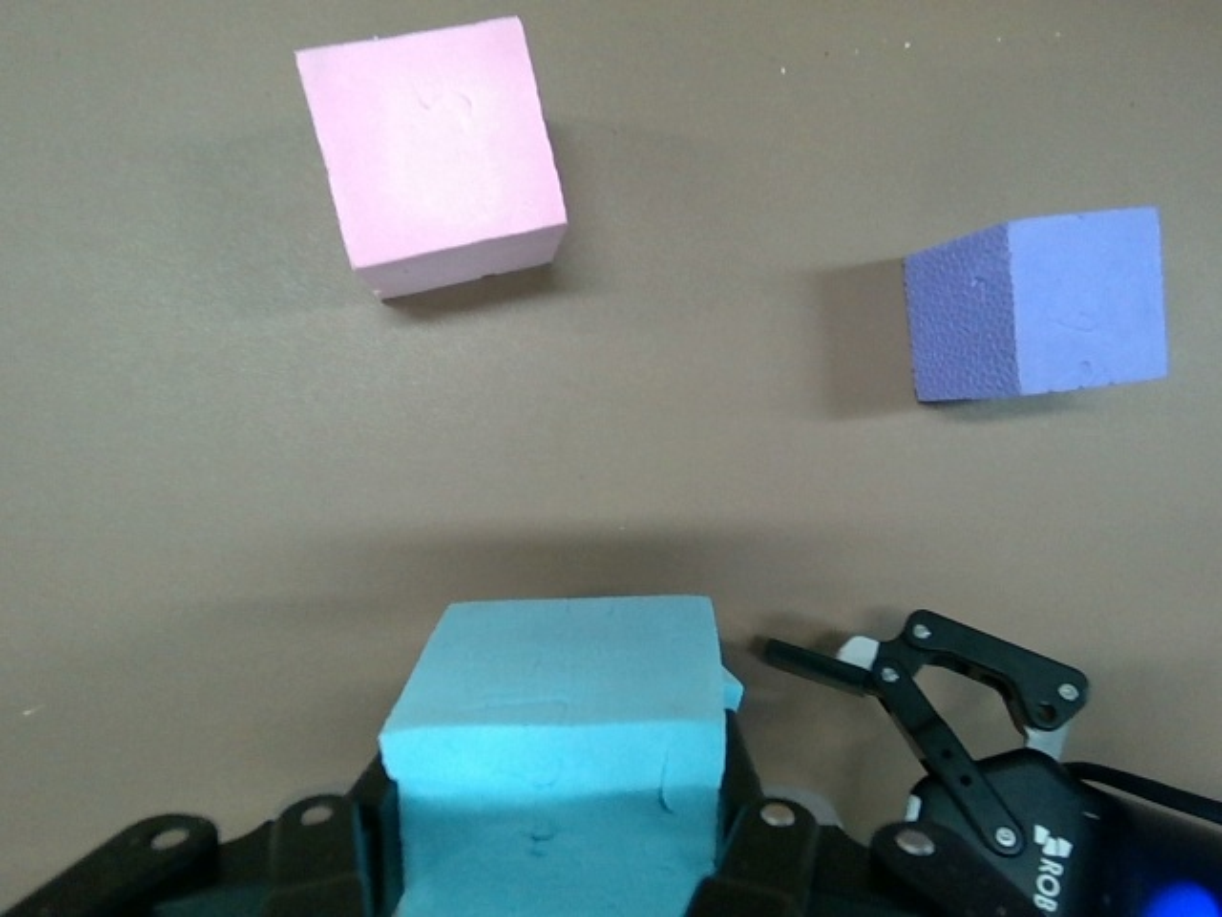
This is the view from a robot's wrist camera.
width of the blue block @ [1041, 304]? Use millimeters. To fit around the blue block @ [1041, 304], the fingers should spread 56 mm.
